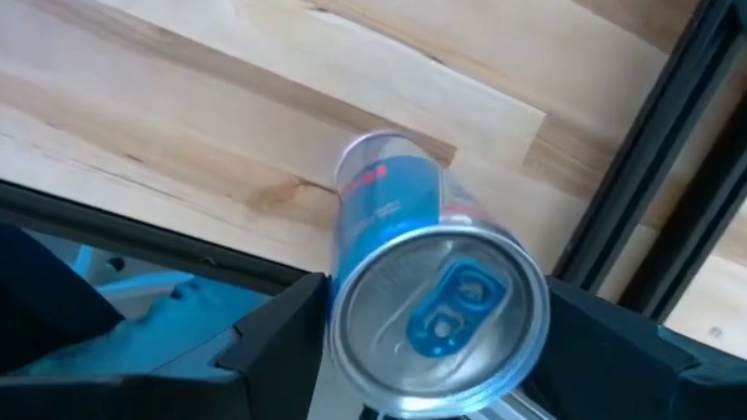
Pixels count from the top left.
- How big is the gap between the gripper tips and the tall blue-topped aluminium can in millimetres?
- 13mm.
